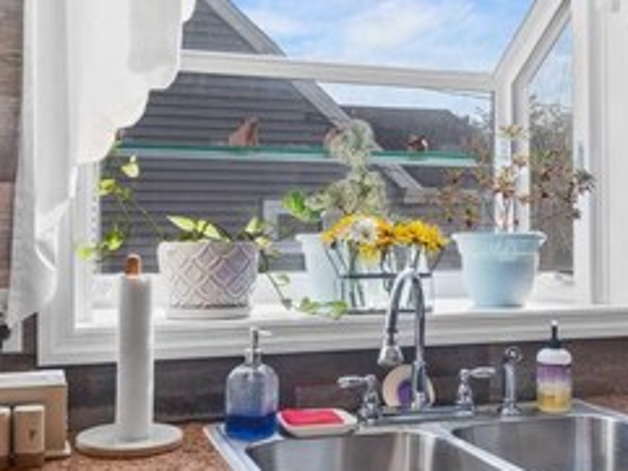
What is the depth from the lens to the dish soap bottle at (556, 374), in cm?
177.5
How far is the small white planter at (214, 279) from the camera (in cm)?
171.7
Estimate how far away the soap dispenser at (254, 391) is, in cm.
154.4
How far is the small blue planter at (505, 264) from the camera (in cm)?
196.7
